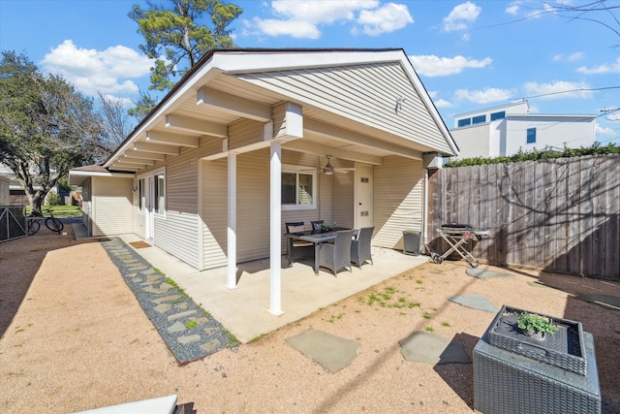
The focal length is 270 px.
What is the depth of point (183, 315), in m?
3.645
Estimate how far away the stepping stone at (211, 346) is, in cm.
291.0
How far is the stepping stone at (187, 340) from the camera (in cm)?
305.7
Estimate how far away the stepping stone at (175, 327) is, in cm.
330.7
